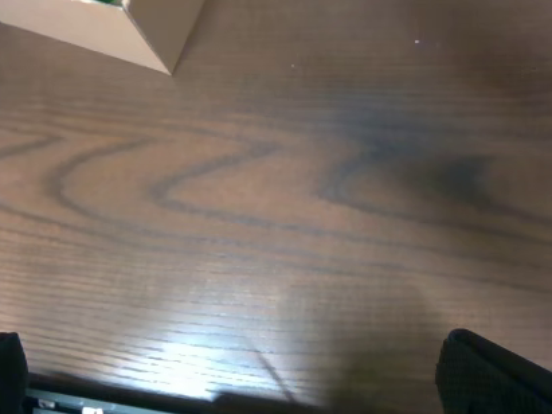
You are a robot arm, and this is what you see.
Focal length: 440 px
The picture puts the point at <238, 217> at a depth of 342 mm.
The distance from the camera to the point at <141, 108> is 366 mm.
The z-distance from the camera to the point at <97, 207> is 354 mm.
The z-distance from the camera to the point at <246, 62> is 364 mm.
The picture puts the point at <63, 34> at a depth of 365 mm.
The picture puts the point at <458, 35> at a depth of 351 mm.
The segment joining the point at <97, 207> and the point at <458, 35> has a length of 320 mm.
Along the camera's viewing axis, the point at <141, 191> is 353 mm out.
